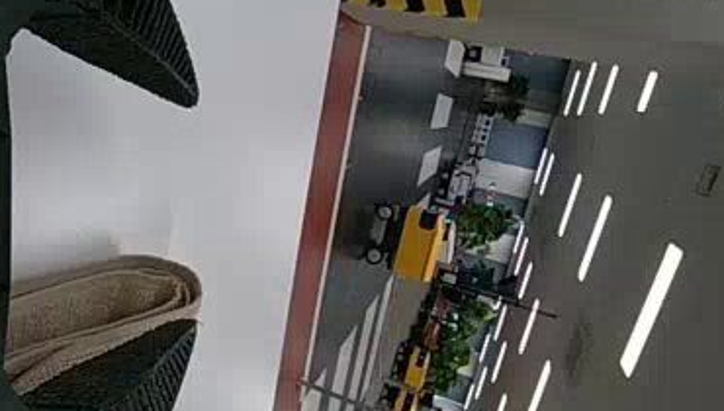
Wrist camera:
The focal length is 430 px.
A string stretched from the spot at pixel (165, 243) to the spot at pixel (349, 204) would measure 352cm.
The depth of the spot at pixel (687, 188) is 369cm.
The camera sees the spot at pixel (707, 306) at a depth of 291cm.
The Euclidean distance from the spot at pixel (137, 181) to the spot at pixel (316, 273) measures 323cm.
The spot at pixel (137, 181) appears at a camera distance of 29cm.
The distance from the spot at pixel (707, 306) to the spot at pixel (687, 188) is 124cm.
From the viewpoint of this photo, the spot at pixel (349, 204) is 385cm away.
